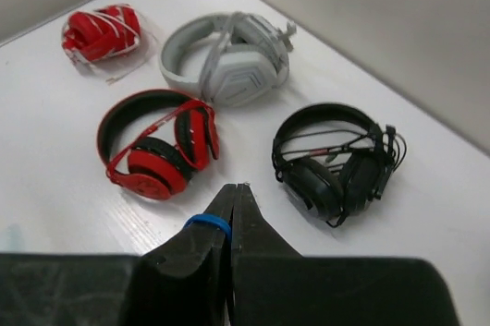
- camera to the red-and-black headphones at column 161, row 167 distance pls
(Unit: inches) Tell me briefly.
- About 17.7 inches from the camera.
